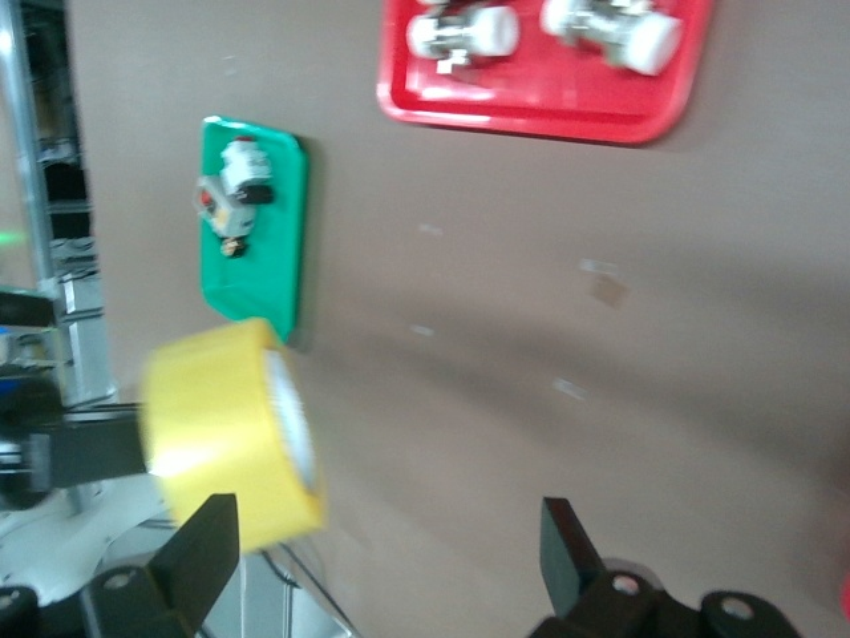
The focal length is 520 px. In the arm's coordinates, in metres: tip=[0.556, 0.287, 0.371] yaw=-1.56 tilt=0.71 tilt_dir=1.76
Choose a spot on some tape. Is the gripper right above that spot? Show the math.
Tape: pixel (226, 431)
Where the gripper would land: (693, 309)
Offset right in the picture ≈ -0.155 m
Offset up in the picture ≈ -0.029 m
Picture right, in the arm's axes = (cos(yaw), sin(yaw)) = (cos(-1.56), sin(-1.56)) = (0.011, -1.000)
Picture up, in the arm's axes = (-sin(yaw), cos(yaw)) = (1.000, 0.011)
Move = offset right · picture right + offset up · picture up = -0.155 · (0.011, -1.000) + (-0.029) · (1.000, 0.011) = (-0.031, 0.155) m
New position = tip + move = (0.556, 0.287) + (-0.031, 0.155) = (0.525, 0.442) m
Length of the move = √((-0.031)² + 0.155²) = 0.158 m
Lined up (within 0.02 m)? 0.158 ≥ 0.02, so no
